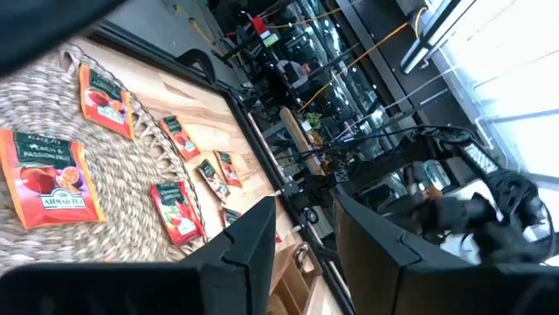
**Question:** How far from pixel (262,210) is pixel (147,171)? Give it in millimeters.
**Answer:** 282 mm

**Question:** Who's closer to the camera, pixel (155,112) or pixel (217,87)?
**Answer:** pixel (155,112)

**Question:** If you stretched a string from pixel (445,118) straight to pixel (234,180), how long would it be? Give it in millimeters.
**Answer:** 3742 mm

